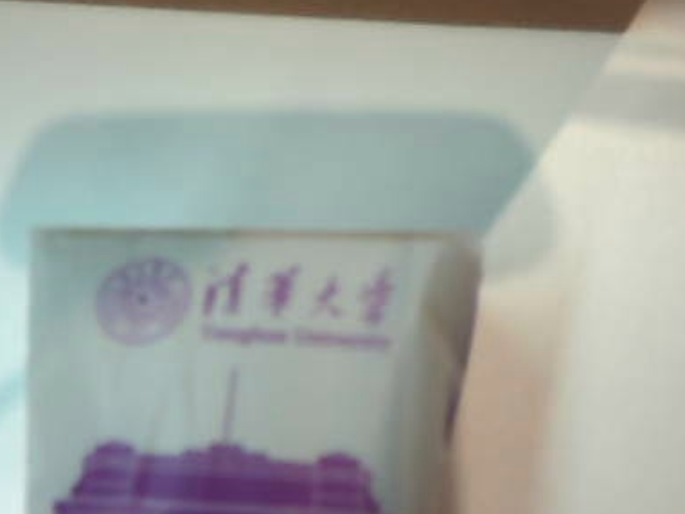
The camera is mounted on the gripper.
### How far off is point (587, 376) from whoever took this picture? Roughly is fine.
Around 12 cm

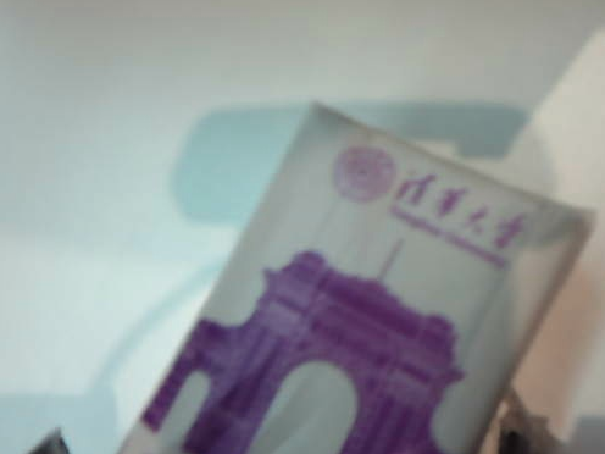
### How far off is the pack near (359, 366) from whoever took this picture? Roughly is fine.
Around 8 cm

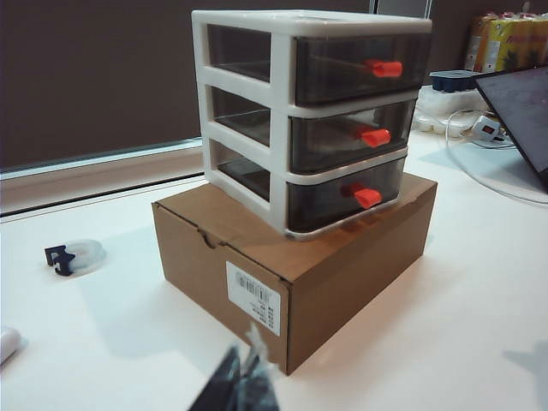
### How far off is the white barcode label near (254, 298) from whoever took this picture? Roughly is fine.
Around 30 cm

